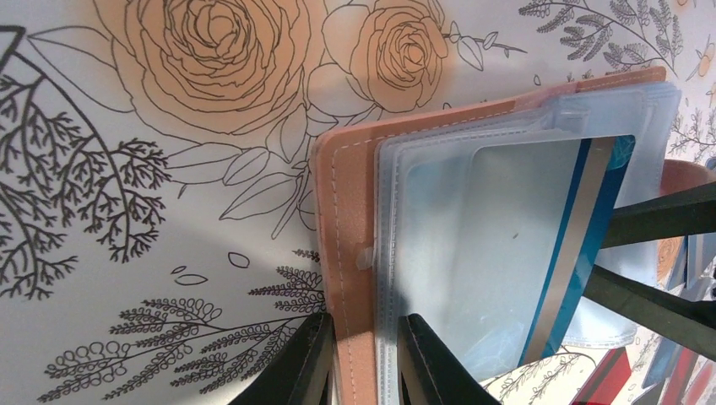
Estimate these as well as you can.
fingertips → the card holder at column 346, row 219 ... 3.1 centimetres.
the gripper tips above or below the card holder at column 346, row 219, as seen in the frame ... Below.
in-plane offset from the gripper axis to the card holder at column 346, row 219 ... Left by 0.5 centimetres, then up by 3.0 centimetres.
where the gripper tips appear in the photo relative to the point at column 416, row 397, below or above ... Above.
